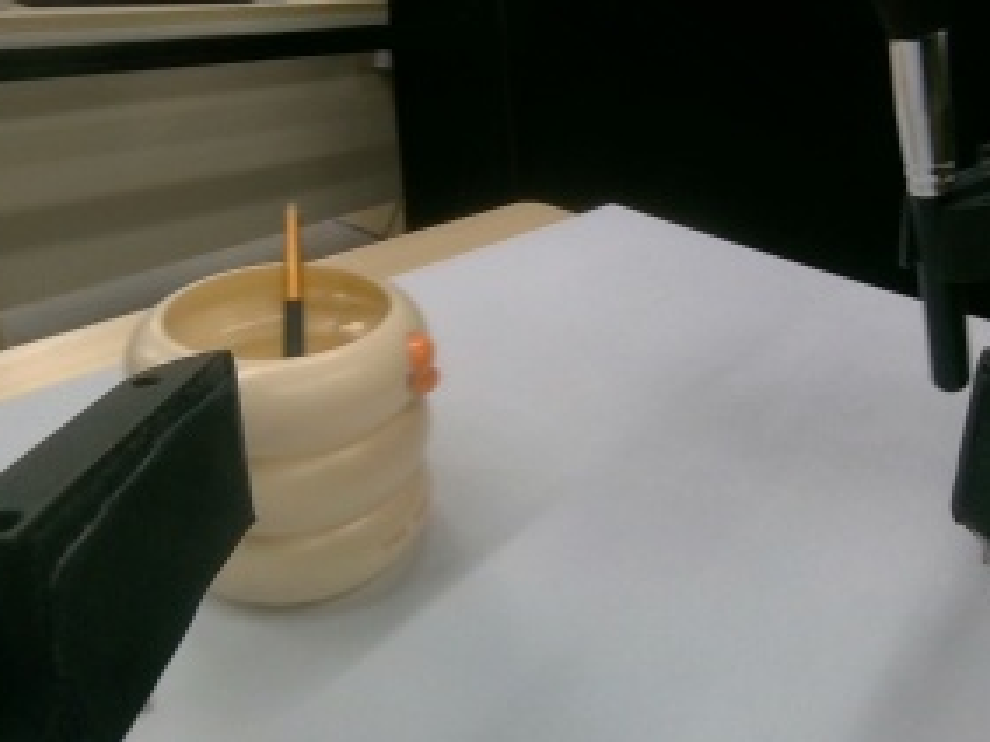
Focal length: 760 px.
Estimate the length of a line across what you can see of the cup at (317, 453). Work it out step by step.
Physical size ≈ 12.7 cm
Edge pixels: (246, 266), (365, 580)
Apparent size = √((365 − 246)² + (580 − 266)²) = 336 px
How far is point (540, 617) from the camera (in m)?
0.27
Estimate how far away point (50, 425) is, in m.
0.36
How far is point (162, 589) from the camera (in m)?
0.07
